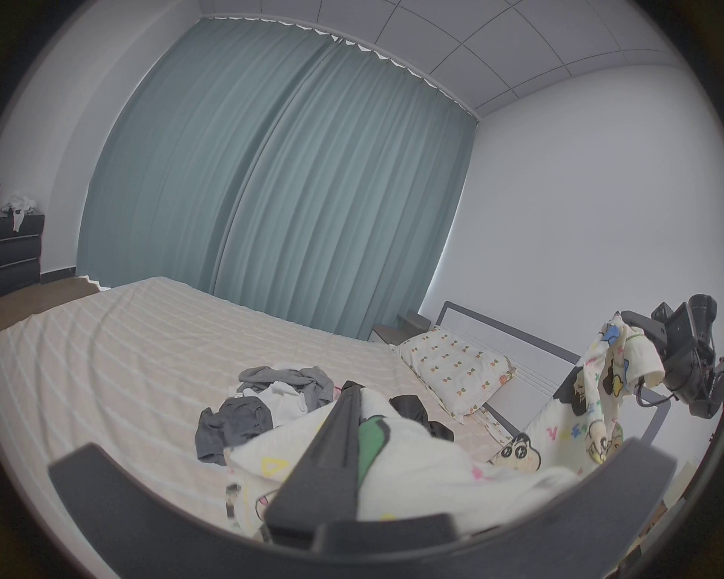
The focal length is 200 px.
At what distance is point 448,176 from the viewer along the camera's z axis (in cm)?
156.7

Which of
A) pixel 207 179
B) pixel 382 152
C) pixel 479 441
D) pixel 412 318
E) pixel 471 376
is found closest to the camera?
pixel 479 441

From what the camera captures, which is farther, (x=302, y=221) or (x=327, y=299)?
(x=327, y=299)

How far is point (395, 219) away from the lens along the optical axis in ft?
4.887

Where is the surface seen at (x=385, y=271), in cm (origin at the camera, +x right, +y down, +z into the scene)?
(20.1, -14.9, 160.9)

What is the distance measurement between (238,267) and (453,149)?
213.9 cm

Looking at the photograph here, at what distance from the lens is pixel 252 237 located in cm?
120.9

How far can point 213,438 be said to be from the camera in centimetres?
27.6

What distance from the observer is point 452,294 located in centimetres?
142.8

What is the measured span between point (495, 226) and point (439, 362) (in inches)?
40.23

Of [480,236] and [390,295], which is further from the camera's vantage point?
[390,295]

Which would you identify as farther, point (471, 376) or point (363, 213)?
point (363, 213)

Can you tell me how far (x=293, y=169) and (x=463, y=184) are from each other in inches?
60.33

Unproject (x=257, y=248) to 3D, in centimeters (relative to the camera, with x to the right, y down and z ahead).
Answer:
(-71.7, -28.1, 124.2)

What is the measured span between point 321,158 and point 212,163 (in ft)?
2.575

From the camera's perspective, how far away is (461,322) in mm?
1231

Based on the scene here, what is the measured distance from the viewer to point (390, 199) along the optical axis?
145.8 centimetres

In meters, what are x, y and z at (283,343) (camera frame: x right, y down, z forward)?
(-0.367, 0.256, 0.869)

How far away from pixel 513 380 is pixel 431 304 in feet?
3.132

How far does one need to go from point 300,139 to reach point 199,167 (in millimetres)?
756

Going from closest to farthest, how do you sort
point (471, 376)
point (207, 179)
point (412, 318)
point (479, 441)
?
point (479, 441), point (471, 376), point (207, 179), point (412, 318)

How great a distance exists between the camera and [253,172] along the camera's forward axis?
1.111 meters

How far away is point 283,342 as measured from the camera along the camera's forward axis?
2.874ft
